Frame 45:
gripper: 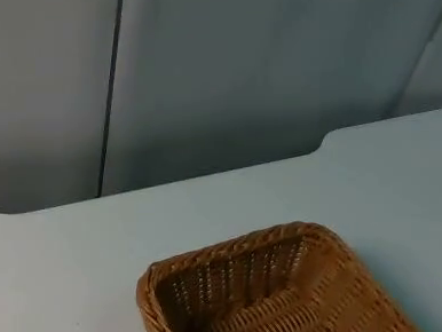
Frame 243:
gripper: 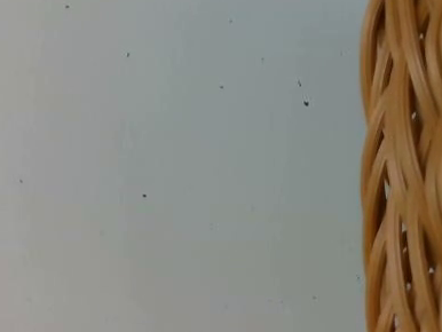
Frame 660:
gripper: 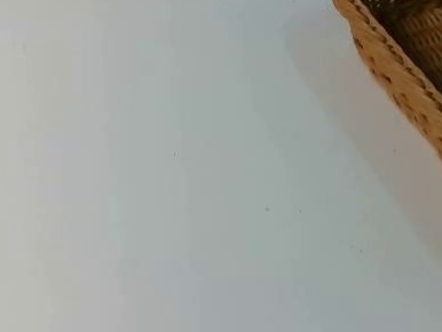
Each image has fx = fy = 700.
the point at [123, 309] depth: 0.440 metres.
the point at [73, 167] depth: 0.527 metres.
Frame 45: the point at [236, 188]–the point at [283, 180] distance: 0.058 metres.
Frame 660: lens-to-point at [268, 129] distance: 0.546 metres.
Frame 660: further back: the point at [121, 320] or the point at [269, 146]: The point at [269, 146].
